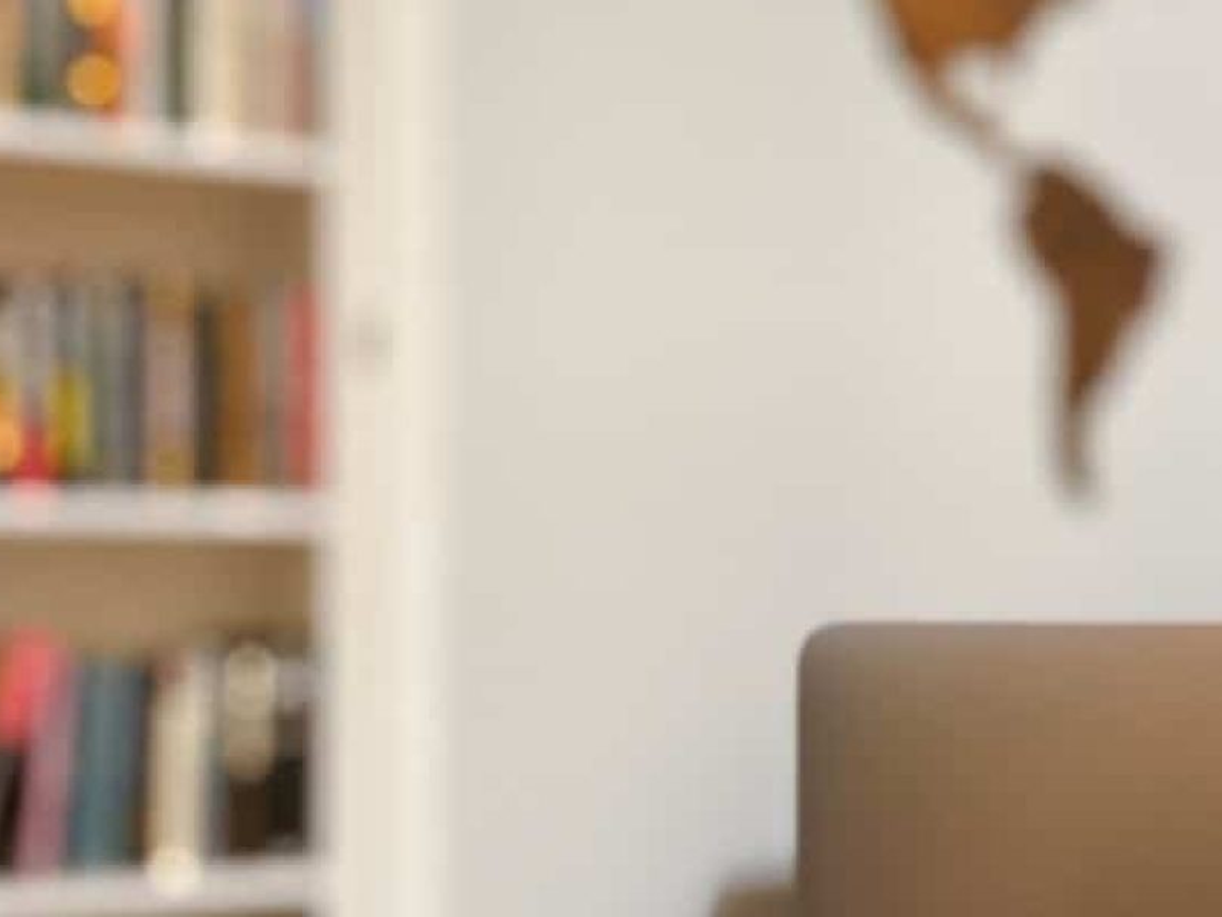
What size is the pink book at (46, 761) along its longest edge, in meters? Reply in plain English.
Roughly 0.21 m at its longest.
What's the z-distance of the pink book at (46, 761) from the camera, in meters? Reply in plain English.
I'd say 3.04 m.
